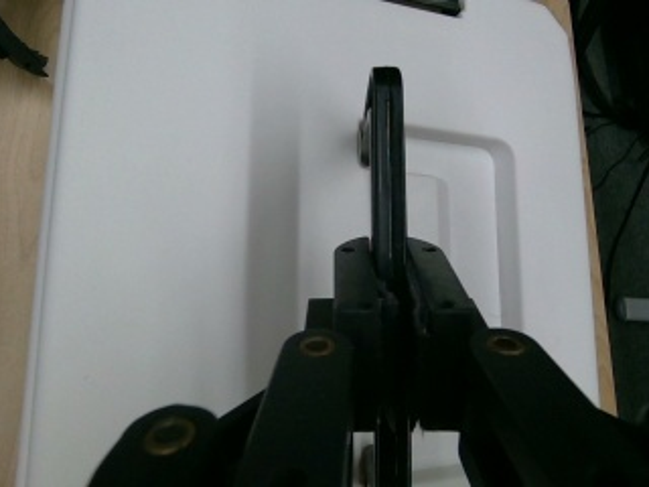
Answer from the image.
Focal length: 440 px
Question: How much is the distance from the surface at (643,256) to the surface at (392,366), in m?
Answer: 1.527

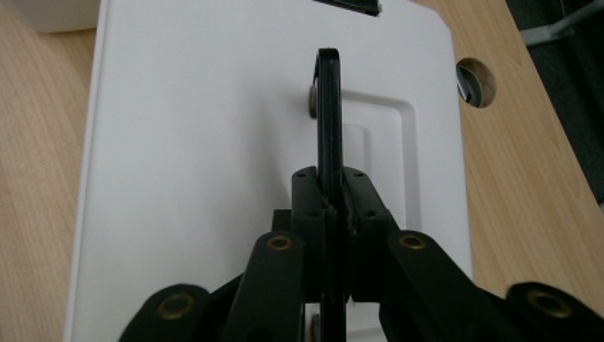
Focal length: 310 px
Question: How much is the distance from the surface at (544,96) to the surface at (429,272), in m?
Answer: 0.348

